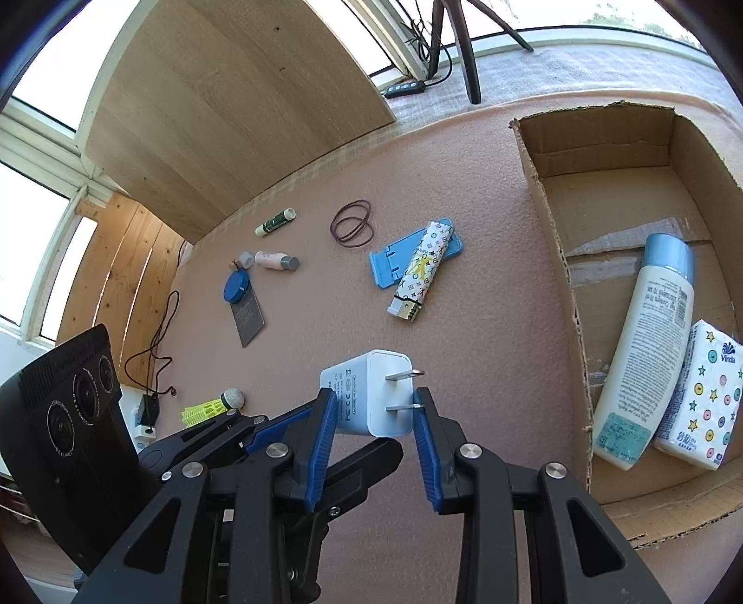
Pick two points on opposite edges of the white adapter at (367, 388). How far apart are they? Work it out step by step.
Physical size ≈ 3.5 cm
Endpoints: (363, 435), (371, 350)
Apparent size = √((371 − 363)² + (435 − 350)²) = 85 px
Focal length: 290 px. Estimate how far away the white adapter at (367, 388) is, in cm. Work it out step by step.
Depth = focal length × physical size / apparent size = 290 × 3.5 / 85 = 11.9 cm
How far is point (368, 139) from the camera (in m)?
0.333
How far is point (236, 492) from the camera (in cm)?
6.4
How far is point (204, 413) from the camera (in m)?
0.276
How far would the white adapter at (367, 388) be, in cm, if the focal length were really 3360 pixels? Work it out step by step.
Depth = focal length × physical size / apparent size = 3360 × 3.5 / 85 = 138.4 cm
